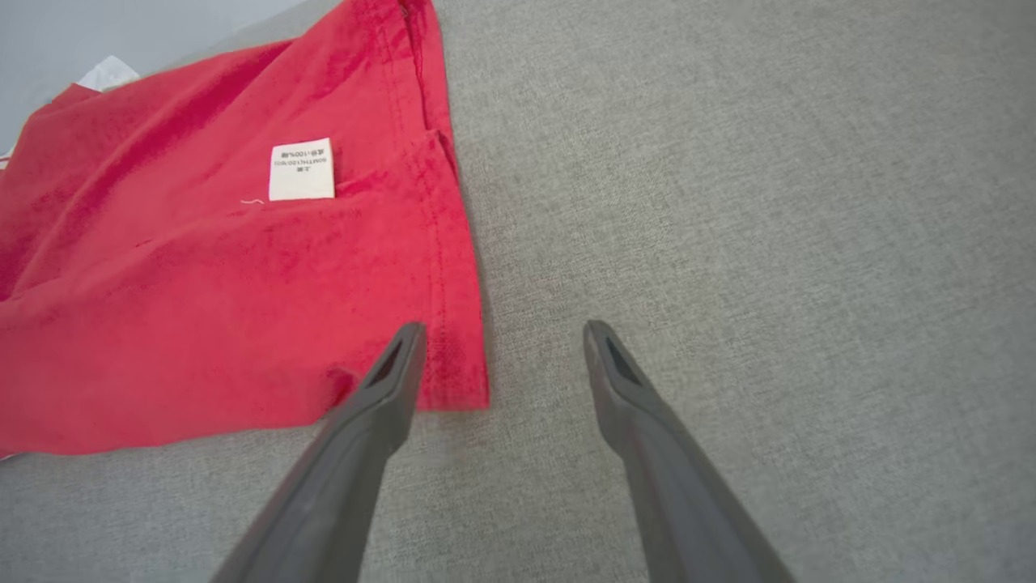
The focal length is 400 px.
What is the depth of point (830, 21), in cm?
17.2
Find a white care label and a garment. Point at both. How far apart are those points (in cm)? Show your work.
White care label: pixel (300, 160), depth ~ 17.3 cm
Garment: pixel (206, 308), depth ~ 15.7 cm
Offset in the image plane ~ 7.1 cm
Depth offset = 17.3 - 15.7 = 1.6 cm
Straight-line distance = sqrt(offset in the image plane**2 + depth offset**2) = sqrt(7.1**2 + 1.6**2) = 7.3 cm
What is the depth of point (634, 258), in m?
0.14
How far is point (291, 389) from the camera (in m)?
0.14
